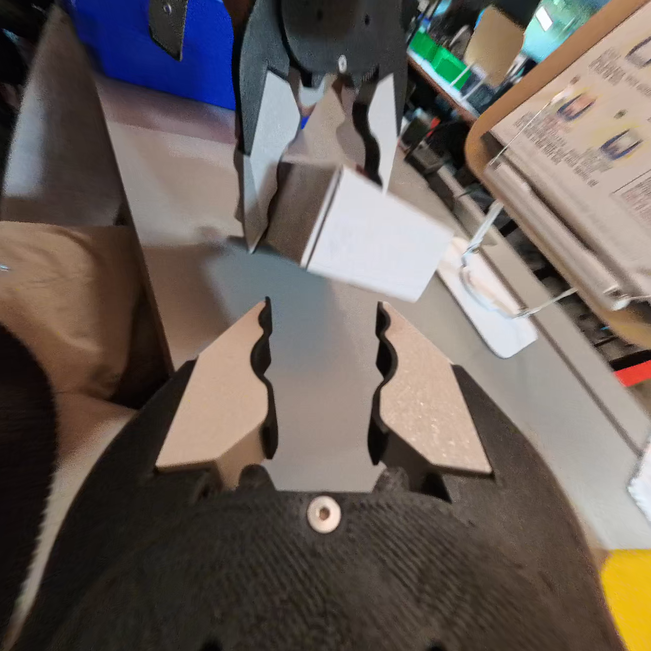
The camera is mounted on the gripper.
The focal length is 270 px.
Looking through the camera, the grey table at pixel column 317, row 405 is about 8 inches away.
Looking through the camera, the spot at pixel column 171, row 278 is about 8 inches away.
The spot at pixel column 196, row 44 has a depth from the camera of 12 inches.
